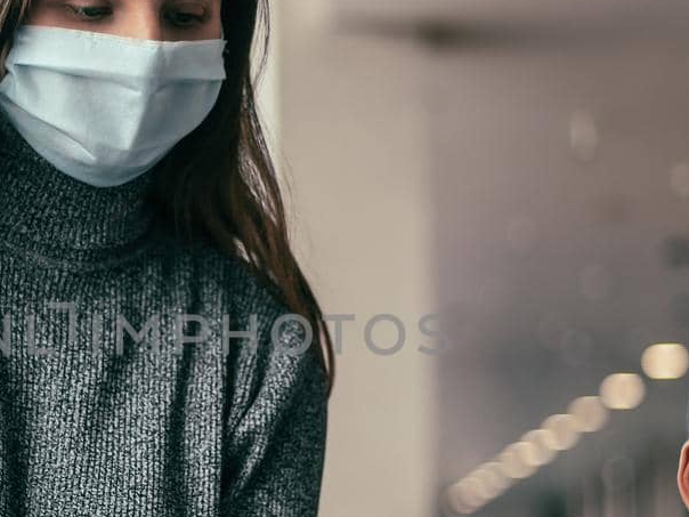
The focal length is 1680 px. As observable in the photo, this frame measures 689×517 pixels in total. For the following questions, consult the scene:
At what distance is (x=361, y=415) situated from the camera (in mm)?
6747

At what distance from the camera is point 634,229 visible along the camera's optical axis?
10330 millimetres

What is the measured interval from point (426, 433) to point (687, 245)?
4375 mm

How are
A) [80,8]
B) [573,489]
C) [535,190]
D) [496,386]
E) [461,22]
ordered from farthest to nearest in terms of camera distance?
[573,489]
[496,386]
[535,190]
[461,22]
[80,8]

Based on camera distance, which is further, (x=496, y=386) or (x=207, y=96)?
(x=496, y=386)

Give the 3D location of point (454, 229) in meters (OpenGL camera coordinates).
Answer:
(0.64, 0.17, -10.00)

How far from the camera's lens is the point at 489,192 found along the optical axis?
924 cm

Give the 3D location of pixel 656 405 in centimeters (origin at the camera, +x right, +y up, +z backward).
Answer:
(336, -160, -1854)

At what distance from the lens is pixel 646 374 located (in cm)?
1590

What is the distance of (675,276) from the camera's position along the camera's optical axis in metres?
11.6

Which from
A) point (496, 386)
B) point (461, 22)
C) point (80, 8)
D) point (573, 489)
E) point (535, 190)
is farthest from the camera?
point (573, 489)

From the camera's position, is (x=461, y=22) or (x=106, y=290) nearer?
(x=106, y=290)

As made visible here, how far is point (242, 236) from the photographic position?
1.41m

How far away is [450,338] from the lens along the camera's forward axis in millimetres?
12216

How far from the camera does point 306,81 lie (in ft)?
22.6

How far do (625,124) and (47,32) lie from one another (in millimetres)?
7340

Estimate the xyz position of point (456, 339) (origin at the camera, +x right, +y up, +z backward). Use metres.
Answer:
(0.84, -0.61, -12.78)

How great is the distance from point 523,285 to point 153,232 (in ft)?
33.6

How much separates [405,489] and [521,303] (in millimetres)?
5248

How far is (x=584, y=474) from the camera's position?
2848 cm

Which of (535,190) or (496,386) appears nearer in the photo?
(535,190)

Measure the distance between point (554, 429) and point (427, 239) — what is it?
13.3 meters

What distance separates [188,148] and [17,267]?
0.19 metres
